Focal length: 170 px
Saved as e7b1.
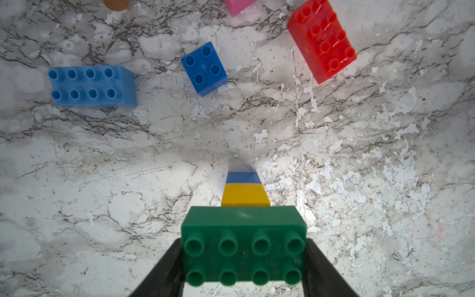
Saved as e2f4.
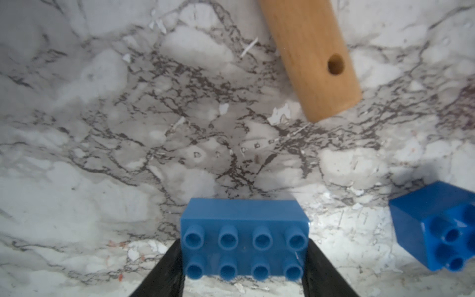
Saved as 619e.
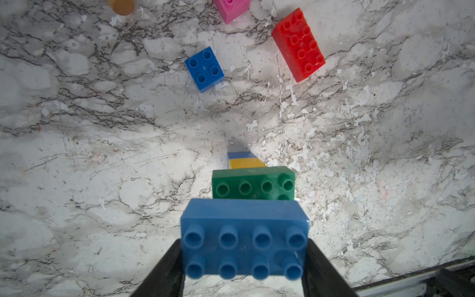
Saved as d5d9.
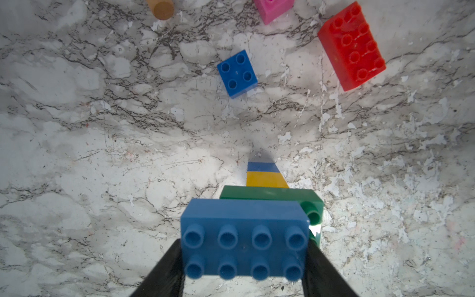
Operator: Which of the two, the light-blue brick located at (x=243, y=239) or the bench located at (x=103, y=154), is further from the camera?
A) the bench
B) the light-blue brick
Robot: A) the bench
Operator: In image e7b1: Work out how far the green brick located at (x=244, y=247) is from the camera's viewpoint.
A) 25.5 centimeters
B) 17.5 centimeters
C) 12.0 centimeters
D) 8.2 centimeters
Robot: D) 8.2 centimeters
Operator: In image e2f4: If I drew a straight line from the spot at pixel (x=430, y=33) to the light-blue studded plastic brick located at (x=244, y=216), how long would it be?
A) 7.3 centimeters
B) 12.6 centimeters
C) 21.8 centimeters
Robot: B) 12.6 centimeters
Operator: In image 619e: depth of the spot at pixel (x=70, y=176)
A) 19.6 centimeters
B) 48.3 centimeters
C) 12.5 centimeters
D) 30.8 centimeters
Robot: A) 19.6 centimeters
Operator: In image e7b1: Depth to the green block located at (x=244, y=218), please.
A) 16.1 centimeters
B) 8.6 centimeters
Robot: B) 8.6 centimeters
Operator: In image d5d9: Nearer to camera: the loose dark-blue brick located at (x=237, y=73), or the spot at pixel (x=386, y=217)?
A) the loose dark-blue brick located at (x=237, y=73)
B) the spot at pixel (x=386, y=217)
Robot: A) the loose dark-blue brick located at (x=237, y=73)
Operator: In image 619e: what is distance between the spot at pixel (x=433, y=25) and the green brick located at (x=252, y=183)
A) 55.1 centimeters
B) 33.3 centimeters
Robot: B) 33.3 centimeters
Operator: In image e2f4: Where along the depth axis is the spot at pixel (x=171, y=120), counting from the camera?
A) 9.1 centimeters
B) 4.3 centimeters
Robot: A) 9.1 centimeters
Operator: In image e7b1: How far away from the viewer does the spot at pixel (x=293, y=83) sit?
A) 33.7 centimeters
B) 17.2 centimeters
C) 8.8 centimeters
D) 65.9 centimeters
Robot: B) 17.2 centimeters
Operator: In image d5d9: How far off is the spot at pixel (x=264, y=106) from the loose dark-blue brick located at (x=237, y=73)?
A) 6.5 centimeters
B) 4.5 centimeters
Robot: B) 4.5 centimeters
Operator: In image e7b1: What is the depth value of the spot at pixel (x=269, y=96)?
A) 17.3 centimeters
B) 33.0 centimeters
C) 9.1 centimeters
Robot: A) 17.3 centimeters
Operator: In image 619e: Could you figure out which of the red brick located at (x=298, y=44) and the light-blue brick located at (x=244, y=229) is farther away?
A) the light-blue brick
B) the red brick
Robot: B) the red brick
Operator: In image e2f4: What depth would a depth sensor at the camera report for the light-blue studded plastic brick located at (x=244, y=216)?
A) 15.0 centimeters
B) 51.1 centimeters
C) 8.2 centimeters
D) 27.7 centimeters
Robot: C) 8.2 centimeters
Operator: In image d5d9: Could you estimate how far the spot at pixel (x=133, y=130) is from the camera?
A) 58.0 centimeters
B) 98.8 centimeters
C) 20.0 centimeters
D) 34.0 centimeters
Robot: C) 20.0 centimeters
